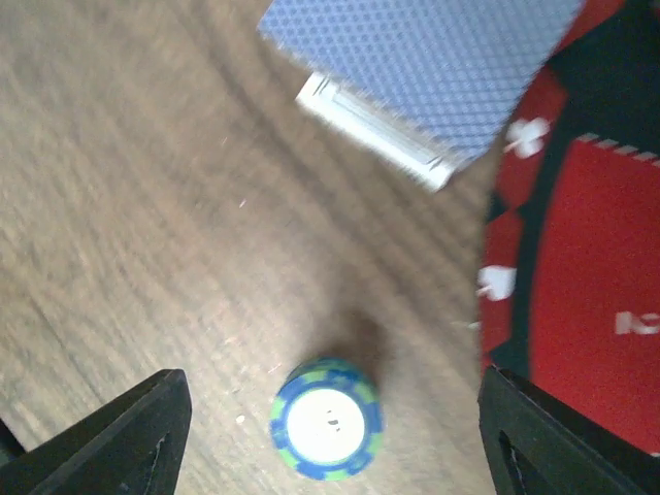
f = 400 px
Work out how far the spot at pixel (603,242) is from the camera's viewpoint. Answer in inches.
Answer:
Close to 6.3 inches.
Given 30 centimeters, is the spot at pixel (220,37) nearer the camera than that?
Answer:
yes
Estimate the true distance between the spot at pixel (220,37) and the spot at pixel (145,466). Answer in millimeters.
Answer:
They're about 166 millimeters apart.
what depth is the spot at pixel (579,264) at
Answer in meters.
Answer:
0.160 meters, roughly.
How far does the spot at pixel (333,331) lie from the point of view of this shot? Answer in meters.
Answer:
Roughly 0.172 meters from the viewpoint.
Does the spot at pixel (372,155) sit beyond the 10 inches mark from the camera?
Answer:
no
